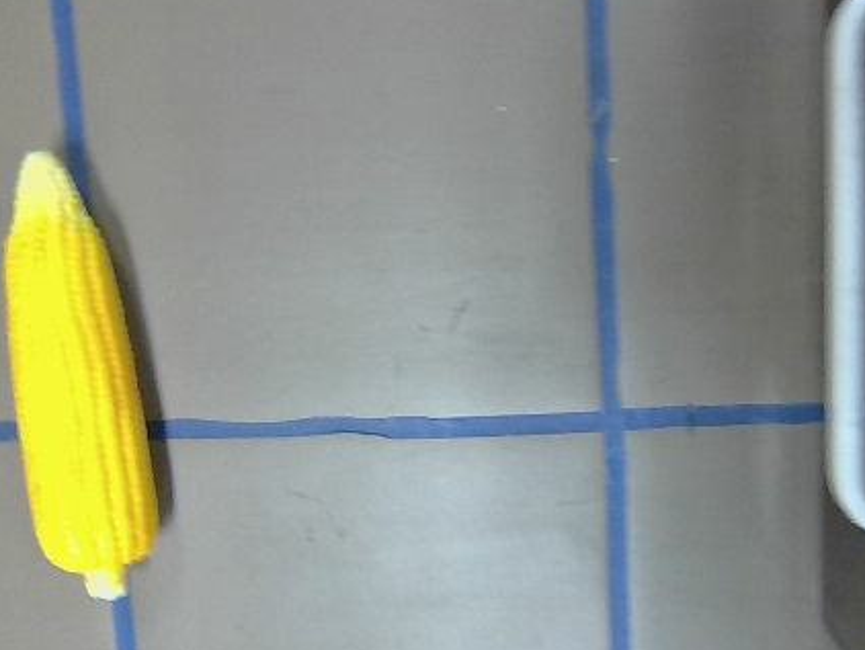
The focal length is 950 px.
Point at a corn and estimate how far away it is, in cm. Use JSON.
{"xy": [78, 413], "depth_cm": 41.0}
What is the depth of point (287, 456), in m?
0.455
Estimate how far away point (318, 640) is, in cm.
46.7
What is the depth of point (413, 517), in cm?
45.9
